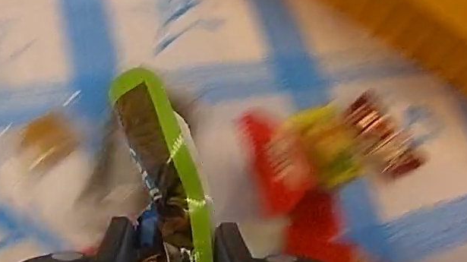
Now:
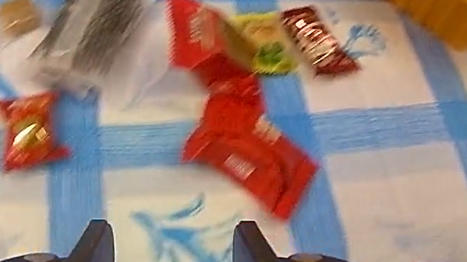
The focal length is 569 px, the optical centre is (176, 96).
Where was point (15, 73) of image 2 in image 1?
[63, 219]
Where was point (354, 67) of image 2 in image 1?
[420, 160]
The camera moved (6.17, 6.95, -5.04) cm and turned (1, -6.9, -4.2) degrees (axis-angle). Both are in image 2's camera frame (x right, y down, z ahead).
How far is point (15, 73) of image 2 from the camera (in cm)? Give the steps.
In image 1: (63, 219)
Lens distortion: small
Without the rotation = (63, 219) rotated by (-1, 6.9, 4.2) degrees = (124, 221)
Disparity in y = 221 - 73 = 148 px
Pixels from centre = 221 - 96 = 125 px
Depth = (focal length * move down - pixels from centre * move ahead) / disparity = (569 * 6.95 - 125 * (-5.04)) / 148 = (3954.55 - (-630)) / 148 = 4584.55 / 148 = 31.0 cm
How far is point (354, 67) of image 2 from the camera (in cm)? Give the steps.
In image 1: (420, 160)
Lens distortion: too large to triangulate
Estimated depth: about 32.6 cm
